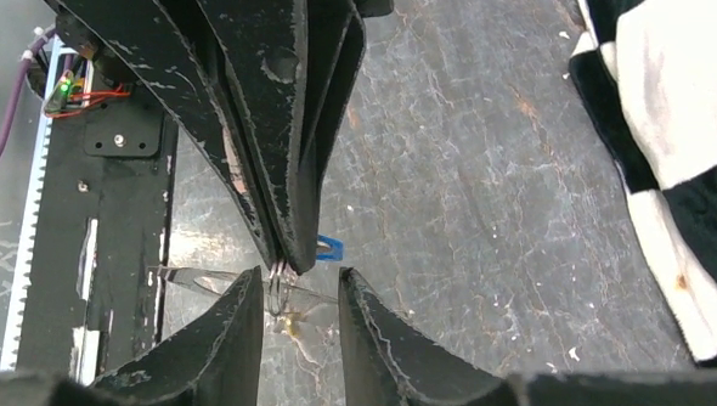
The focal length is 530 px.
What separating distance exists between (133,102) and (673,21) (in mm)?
467

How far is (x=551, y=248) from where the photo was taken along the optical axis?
1.591 ft

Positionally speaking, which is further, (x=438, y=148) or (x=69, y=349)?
(x=438, y=148)

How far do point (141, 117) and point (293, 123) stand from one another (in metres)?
0.394

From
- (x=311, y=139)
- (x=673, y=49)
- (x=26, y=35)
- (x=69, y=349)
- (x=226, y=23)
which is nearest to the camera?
(x=226, y=23)

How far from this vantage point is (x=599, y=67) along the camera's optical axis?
0.525 meters

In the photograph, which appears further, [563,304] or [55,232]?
[563,304]

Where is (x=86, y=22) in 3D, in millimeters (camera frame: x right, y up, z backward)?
(-54, 36, -100)

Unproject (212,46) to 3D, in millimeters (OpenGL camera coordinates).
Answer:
(-32, 34, -114)

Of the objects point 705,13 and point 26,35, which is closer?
point 705,13

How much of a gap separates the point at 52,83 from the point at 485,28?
1.404 feet

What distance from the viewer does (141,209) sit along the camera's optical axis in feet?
1.476

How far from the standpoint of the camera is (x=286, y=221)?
0.149 m

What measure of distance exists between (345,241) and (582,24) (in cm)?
33.3

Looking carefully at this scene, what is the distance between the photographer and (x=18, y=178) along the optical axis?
0.445 metres

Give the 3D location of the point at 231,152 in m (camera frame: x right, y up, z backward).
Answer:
(-0.033, 0.013, -0.133)

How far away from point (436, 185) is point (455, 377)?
0.422m

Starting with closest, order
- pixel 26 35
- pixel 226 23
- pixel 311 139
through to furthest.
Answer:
pixel 226 23 → pixel 311 139 → pixel 26 35

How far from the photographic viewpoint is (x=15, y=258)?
1.391 feet

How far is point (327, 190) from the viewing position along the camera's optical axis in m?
0.478

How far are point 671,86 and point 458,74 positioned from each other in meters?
0.176

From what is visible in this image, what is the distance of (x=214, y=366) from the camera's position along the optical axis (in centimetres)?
7.7

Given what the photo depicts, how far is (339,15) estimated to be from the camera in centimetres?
14.2
